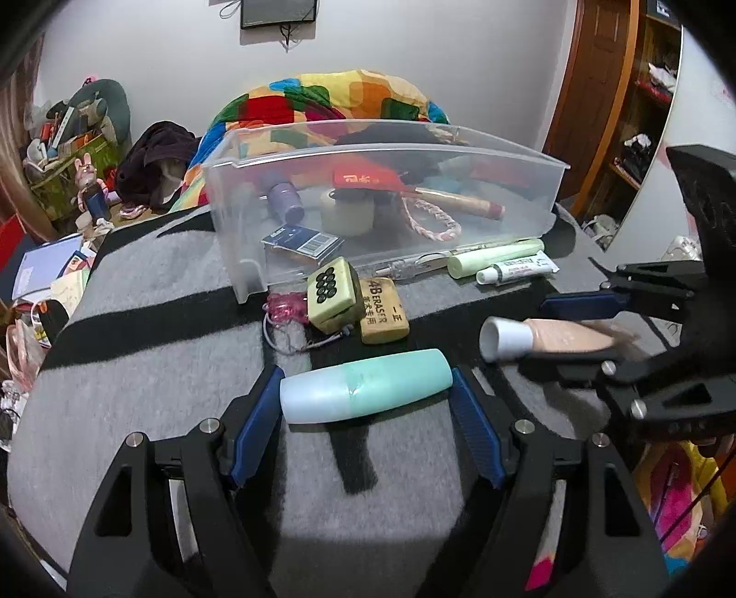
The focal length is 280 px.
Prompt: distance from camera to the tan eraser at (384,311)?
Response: 144 mm or so.

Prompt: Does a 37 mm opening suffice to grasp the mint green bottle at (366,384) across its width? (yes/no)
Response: yes

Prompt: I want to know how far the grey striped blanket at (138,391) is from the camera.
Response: Estimated at 103 mm.

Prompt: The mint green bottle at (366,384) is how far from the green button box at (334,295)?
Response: Just about 47 mm.

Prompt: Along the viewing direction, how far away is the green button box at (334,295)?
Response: Depth: 134 mm.

